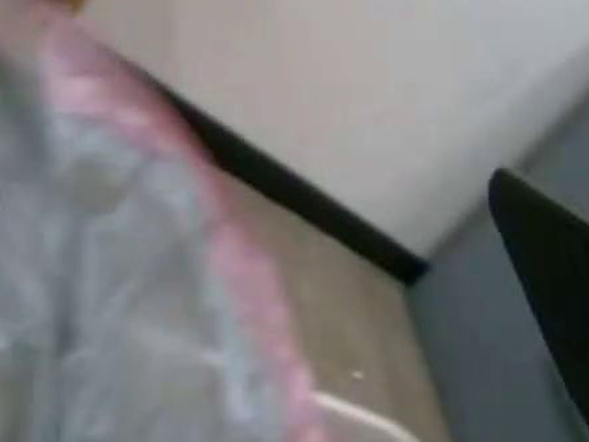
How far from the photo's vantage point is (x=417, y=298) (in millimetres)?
1196

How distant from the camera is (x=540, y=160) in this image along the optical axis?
1.108 meters

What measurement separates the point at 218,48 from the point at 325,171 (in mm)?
261

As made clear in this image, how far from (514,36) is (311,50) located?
0.296 metres

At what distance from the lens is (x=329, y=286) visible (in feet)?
3.347

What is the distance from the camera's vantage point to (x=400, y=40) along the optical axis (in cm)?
91.4

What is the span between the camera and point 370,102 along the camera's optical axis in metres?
0.965

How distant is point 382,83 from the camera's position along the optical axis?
3.109 feet

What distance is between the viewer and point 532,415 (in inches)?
39.41

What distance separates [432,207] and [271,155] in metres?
0.317

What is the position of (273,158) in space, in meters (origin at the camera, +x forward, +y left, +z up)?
(0.975, 0.035, 0.070)

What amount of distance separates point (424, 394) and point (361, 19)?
470 mm

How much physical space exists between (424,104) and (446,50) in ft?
0.241

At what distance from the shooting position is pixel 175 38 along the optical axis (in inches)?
31.71

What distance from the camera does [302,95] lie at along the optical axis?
91.9cm

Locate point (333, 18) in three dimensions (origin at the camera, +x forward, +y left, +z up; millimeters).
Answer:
(857, -47, 198)

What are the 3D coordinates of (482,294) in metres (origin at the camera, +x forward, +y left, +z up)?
(1.112, -0.293, -0.086)
